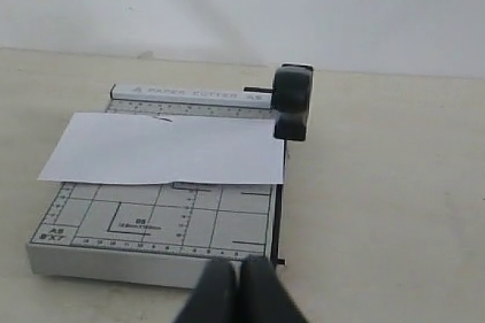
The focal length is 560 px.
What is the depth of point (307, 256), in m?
0.45
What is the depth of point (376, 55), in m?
0.67
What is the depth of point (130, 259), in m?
0.41
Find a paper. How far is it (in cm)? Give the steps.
Location: (105, 147)
Edges: (56, 147), (282, 153)
Span in the image = √((282 − 56)² + (153 − 147)²) = 226 px
Real span ≈ 20.0 cm
Depth = focal length × real span / span in the image = 560 × 20.0 / 226 = 49.6 cm
